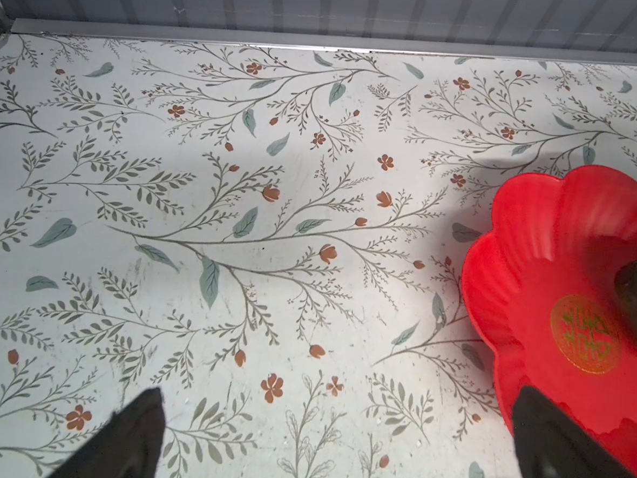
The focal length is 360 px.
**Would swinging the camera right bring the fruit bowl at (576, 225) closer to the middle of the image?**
yes

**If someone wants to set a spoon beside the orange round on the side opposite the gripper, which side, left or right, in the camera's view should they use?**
right

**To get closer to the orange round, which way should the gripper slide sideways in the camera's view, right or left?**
right

